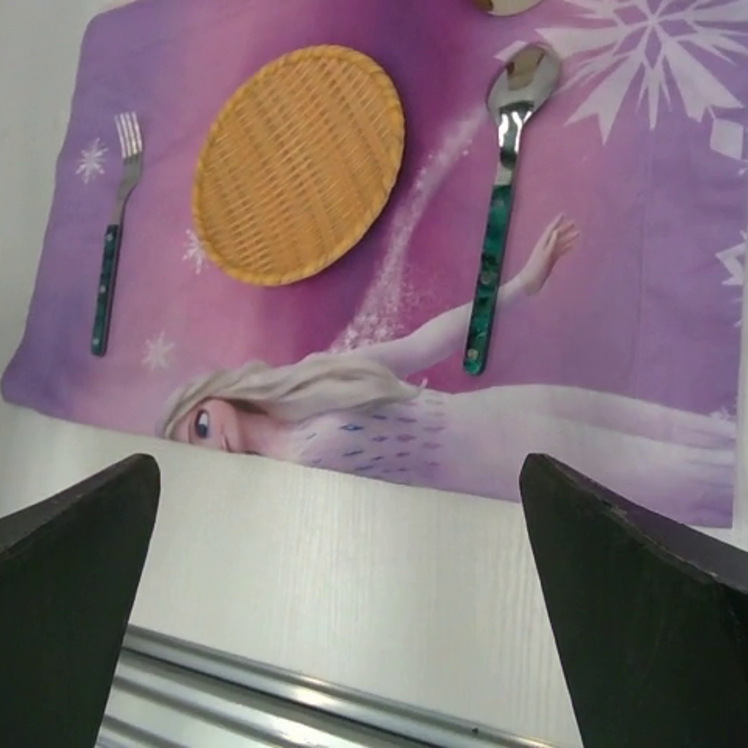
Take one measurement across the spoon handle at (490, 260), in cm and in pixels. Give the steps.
Physical span ≈ 16.4 cm
Edges: (474, 375), (513, 111)
Span in pixels = √((513 − 474)² + (375 − 111)²) = 267 px
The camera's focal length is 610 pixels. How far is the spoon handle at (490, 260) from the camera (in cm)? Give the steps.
Distance = focal length × physical span ÷ span in pixels = 610 × 16.4 ÷ 267 = 37.5 cm
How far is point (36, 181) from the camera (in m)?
0.61
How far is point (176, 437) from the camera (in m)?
0.46
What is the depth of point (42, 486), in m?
0.53
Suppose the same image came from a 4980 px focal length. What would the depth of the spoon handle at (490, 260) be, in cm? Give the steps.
Distance = focal length × physical span ÷ span in pixels = 4980 × 16.4 ÷ 267 = 305.9 cm
